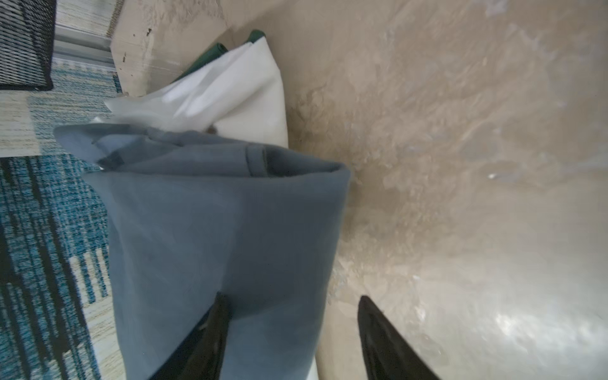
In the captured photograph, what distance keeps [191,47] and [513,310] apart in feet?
0.920

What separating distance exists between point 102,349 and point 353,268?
39.8cm

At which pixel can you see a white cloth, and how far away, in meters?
[236, 95], 0.110 meters

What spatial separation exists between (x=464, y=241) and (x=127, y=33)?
0.411m

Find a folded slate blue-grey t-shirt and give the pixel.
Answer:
(214, 230)

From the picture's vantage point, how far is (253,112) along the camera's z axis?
0.114 m

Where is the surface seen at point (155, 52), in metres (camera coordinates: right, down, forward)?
(-0.158, -0.142, 0.246)

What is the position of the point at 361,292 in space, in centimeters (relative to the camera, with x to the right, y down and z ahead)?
(4.5, 6.6, 13.7)

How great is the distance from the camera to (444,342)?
112 millimetres

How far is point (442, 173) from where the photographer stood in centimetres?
10.0

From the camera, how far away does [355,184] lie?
12.7cm

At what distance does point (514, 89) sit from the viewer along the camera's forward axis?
82 mm

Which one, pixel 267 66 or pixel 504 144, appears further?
pixel 267 66

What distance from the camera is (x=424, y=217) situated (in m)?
0.108

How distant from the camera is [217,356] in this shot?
0.079 meters

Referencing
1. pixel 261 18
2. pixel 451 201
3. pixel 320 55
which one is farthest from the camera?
pixel 261 18

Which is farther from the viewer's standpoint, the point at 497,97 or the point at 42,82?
the point at 42,82

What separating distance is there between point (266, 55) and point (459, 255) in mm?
133

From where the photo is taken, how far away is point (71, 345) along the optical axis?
0.943 ft
